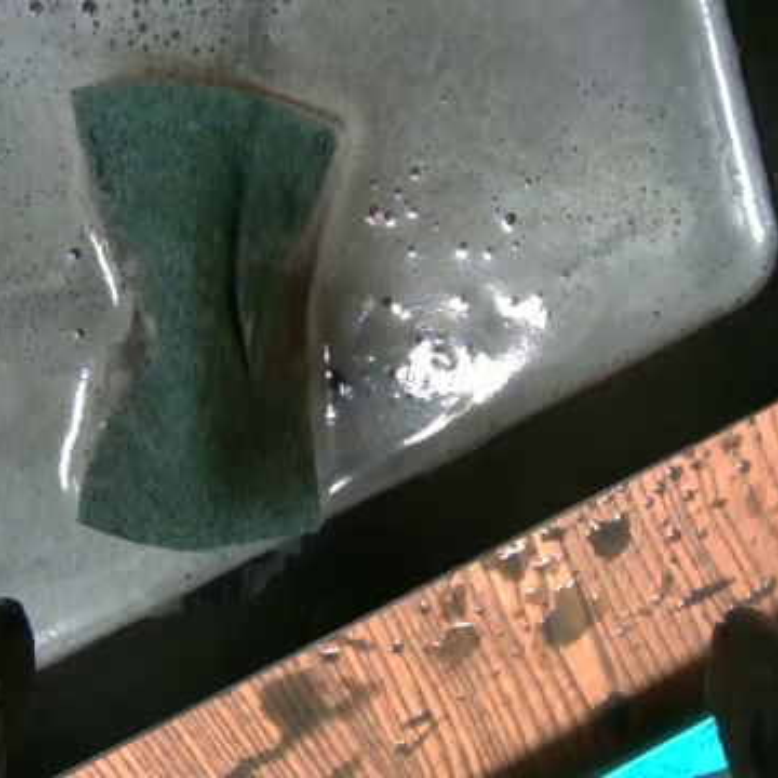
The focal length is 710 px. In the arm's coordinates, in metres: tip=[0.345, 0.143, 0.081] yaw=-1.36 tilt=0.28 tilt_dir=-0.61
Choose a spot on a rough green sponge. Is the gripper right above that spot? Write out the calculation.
Rough green sponge: at (208, 158)
Going straight down, the gripper lands at: (310, 477)
Error right in the picture ≈ -0.018 m
Error up in the picture ≈ 0.064 m
Picture right, in the arm's axes = (cos(yaw), sin(yaw)) = (cos(-1.36), sin(-1.36)) = (0.209, -0.978)
Picture up, in the arm's axes = (-sin(yaw), cos(yaw)) = (0.978, 0.209)
Move = error right * picture right + error up * picture up = -0.018 * (0.209, -0.978) + 0.064 * (0.978, 0.209) = (0.059, 0.031) m
Target = tip + move = (0.345, 0.143) + (0.059, 0.031) = (0.404, 0.174) m
Length of the move = sqrt(0.059^2 + 0.031^2) = 0.067 m
Lined up (within 0.02 m)? 0.067 >= 0.02, so no
